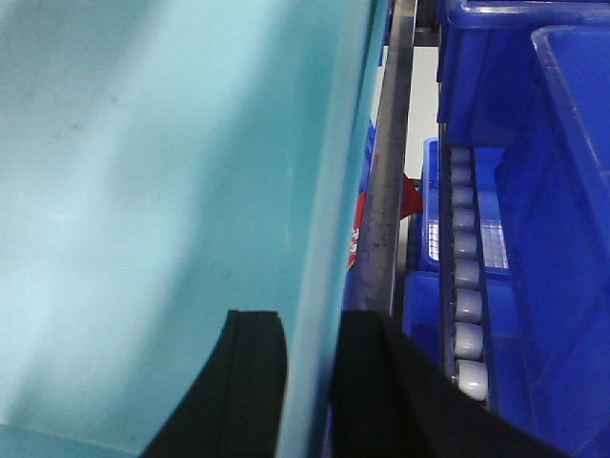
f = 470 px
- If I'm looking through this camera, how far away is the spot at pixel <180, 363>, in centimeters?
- Looking through the camera, the spot at pixel <180, 363> is about 22.1 cm away.
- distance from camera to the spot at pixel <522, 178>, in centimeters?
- The spot at pixel <522, 178> sits 47.0 cm from the camera.
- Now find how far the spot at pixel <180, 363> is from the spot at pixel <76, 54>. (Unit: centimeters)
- distance from the spot at pixel <76, 54> to the spot at pixel <180, 363> is roughly 15.5 cm
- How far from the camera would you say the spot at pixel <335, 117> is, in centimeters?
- The spot at pixel <335, 117> sits 17.7 cm from the camera.
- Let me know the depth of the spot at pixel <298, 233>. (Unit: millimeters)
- The spot at pixel <298, 233> sits 242 mm from the camera.
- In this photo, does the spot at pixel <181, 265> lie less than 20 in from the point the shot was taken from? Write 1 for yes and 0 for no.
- 1
